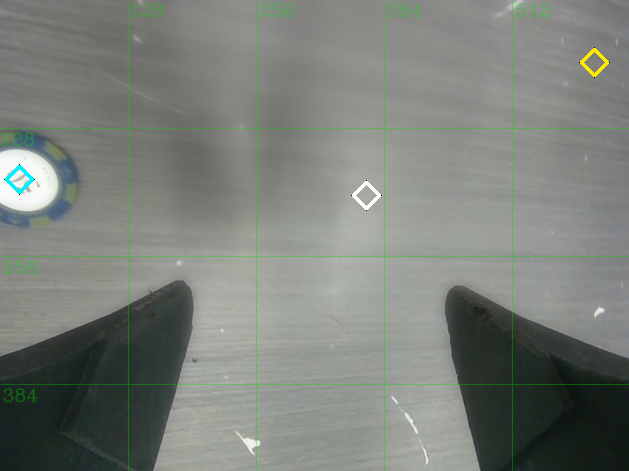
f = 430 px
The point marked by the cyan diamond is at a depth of 17.9 cm.
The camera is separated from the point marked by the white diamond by 23.3 cm.
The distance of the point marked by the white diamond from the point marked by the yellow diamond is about 16.6 cm.
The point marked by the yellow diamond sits 25.3 cm from the camera.
